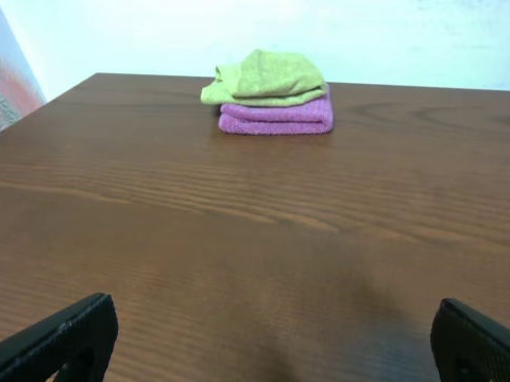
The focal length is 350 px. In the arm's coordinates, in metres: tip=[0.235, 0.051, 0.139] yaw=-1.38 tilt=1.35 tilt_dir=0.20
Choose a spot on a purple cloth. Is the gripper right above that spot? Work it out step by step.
Purple cloth: at (305, 118)
Where the gripper would land: below the picture
Gap right in the picture: about 0.038 m
Gap up in the picture: about 0.349 m
Picture right, in the arm's axes = (cos(yaw), sin(yaw)) = (cos(-1.38), sin(-1.38)) = (0.190, -0.982)
Picture up, in the arm's axes = (-sin(yaw), cos(yaw)) = (0.982, 0.190)
Move = gap right * picture right + gap up * picture up = 0.038 * (0.190, -0.982) + 0.349 * (0.982, 0.190) = (0.350, 0.029) m
New position = tip + move = (0.235, 0.051) + (0.350, 0.029) = (0.585, 0.080) m
Length of the move = sqrt(0.350^2 + 0.029^2) = 0.351 m
Lined up (within 0.02 m)? 0.351 >= 0.02, so no
